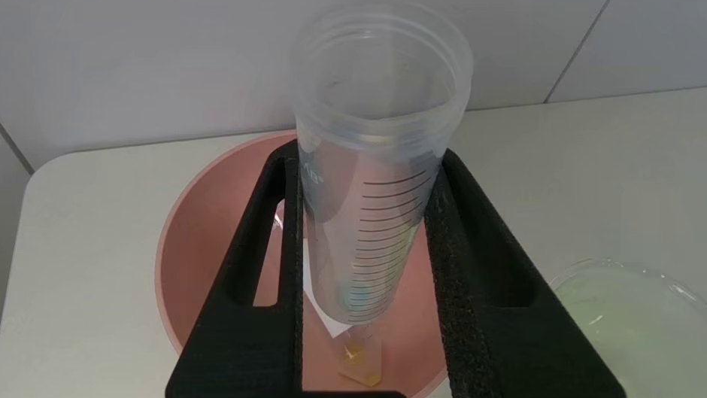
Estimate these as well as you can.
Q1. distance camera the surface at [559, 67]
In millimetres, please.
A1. Approx. 376 mm.

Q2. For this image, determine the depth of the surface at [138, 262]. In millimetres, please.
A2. Approx. 300 mm.

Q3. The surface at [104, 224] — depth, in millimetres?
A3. Approx. 306 mm.

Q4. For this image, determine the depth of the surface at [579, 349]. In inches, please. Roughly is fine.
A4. Approx. 3 in.

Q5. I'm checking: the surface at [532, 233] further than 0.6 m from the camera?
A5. Nope.

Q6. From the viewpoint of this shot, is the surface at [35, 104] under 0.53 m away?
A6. Yep.

